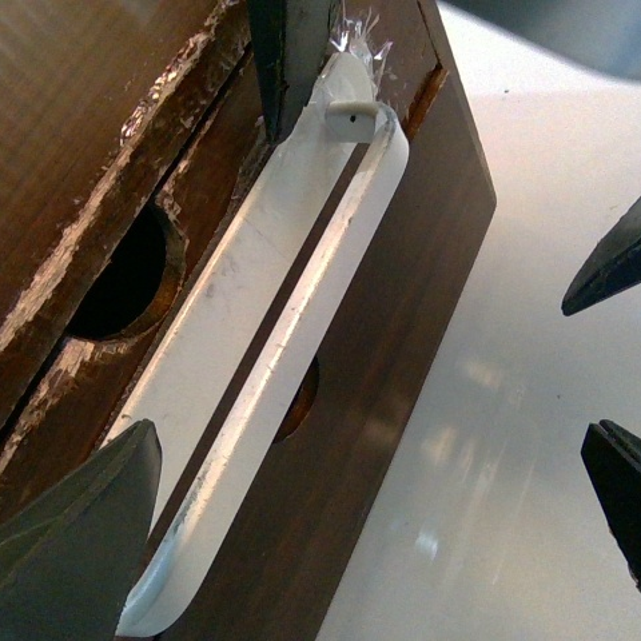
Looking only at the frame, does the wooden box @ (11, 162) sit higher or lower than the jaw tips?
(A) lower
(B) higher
(B) higher
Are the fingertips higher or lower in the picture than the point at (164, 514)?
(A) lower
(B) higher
(B) higher
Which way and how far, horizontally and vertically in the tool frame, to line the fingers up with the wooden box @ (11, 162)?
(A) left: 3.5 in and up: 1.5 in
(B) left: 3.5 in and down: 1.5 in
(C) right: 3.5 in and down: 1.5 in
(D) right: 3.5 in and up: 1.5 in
(A) left: 3.5 in and up: 1.5 in
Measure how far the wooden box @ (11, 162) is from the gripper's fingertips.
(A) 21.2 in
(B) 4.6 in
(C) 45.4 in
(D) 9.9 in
(B) 4.6 in
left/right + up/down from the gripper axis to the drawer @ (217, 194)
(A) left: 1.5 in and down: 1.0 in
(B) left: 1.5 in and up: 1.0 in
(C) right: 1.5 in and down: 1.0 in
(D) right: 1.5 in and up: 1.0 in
(B) left: 1.5 in and up: 1.0 in
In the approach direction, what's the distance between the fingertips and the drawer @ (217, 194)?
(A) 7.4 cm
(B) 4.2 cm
(A) 7.4 cm
